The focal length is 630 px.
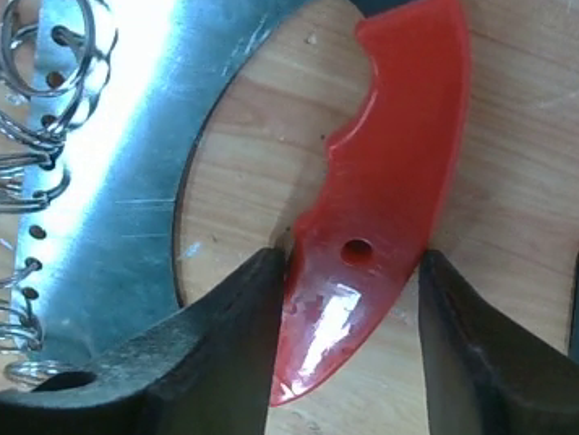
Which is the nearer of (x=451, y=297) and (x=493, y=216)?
(x=451, y=297)

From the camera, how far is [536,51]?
0.117 m

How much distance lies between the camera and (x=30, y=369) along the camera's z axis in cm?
18.7

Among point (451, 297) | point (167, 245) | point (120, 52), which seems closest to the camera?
point (451, 297)

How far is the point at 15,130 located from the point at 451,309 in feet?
0.331

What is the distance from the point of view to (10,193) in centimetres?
15.3

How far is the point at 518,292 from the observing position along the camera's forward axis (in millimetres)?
150

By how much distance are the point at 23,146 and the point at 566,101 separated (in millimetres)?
117

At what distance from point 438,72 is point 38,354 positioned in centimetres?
13.3

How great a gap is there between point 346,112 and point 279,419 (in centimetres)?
9.9

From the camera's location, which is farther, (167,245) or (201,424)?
(167,245)

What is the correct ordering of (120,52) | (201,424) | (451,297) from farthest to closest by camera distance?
1. (120,52)
2. (451,297)
3. (201,424)

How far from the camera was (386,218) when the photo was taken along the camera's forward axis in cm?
13.5

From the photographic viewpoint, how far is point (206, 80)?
129 mm

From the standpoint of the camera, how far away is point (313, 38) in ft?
0.401

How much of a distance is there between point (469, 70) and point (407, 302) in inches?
2.48

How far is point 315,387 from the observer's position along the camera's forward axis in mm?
165

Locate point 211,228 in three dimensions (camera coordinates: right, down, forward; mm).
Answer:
(-18, 2, 152)

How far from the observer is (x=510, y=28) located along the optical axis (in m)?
0.115

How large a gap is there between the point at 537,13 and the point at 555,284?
0.067m

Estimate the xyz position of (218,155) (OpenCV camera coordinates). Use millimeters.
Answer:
(-15, -14, 140)

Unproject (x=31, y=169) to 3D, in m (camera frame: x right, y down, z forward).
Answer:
(-0.057, -0.011, 0.148)
